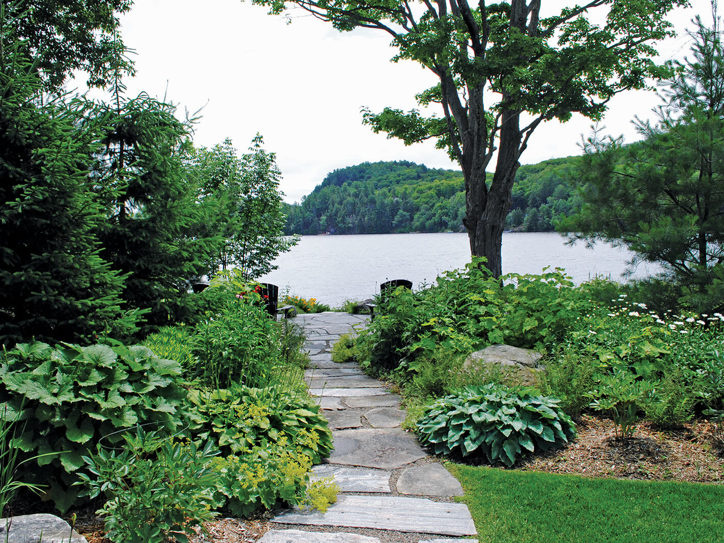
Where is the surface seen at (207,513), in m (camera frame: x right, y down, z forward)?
(-0.70, 1.10, 2.16)

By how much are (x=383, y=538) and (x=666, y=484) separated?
6.22 ft

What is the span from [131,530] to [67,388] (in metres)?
0.80

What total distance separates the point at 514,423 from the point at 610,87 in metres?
8.27

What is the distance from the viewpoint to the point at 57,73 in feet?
32.0

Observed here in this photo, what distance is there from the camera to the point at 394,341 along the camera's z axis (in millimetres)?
5913

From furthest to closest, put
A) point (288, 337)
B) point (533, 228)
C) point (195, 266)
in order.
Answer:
point (533, 228), point (288, 337), point (195, 266)

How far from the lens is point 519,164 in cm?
1040

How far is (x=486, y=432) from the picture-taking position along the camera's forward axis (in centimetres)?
352

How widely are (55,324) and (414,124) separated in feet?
32.4

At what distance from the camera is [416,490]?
9.78 ft

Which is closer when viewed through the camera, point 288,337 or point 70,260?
point 70,260

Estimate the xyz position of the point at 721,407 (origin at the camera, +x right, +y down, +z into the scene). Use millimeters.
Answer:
(2932, 1108, 3896)

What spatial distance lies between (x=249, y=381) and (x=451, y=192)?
3805 centimetres

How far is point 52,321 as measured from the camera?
3.19 meters

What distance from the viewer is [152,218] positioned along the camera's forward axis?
443cm

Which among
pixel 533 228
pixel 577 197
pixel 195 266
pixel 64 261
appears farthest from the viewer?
pixel 533 228

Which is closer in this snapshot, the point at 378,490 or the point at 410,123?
the point at 378,490

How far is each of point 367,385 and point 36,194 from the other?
3.70 metres

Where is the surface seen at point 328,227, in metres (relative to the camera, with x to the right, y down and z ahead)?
(-3.86, -5.02, 54.54)

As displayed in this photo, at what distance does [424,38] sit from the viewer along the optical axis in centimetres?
853

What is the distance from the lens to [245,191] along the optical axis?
12.8 meters

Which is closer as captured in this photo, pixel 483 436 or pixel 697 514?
pixel 697 514
